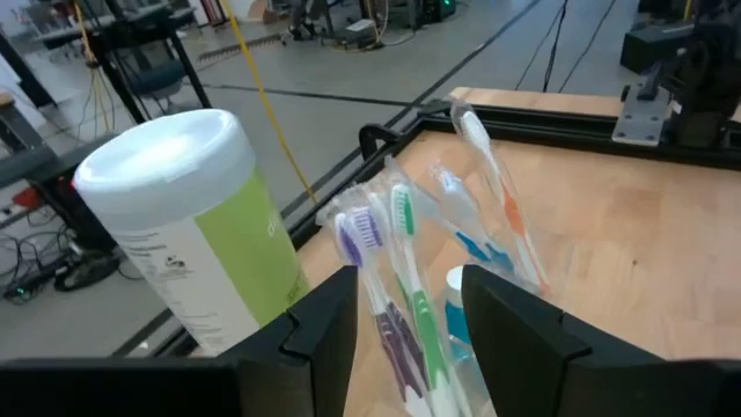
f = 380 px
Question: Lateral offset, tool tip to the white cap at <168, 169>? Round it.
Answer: left: 5 in

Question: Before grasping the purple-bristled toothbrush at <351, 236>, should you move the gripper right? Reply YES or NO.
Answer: NO

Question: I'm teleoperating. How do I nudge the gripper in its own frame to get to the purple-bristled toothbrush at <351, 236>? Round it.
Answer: left: 1 in; down: 1 in; forward: 3 in

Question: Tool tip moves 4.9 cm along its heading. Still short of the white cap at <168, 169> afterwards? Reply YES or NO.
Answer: YES

